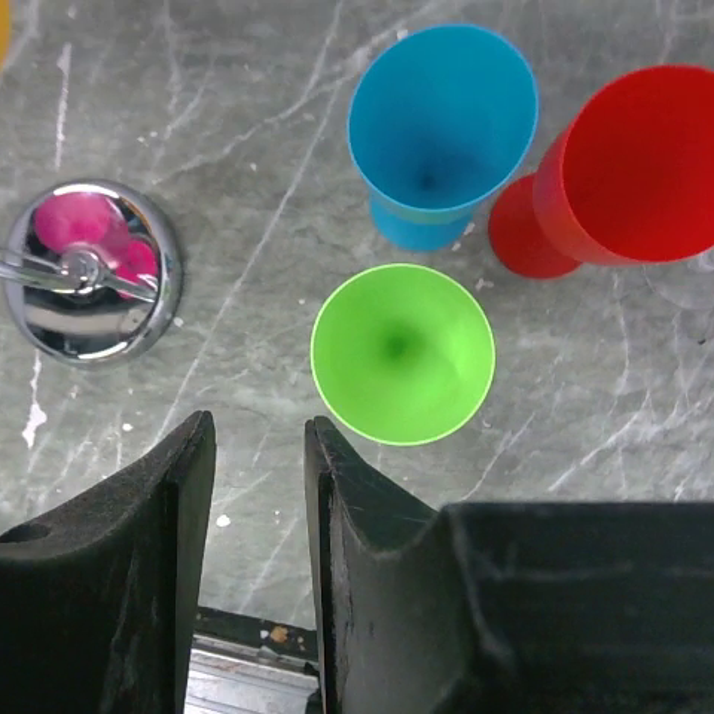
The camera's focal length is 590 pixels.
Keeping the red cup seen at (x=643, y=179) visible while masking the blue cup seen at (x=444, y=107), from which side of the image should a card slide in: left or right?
Left.
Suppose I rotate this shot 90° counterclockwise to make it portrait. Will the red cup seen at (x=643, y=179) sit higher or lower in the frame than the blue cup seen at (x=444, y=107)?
Higher.
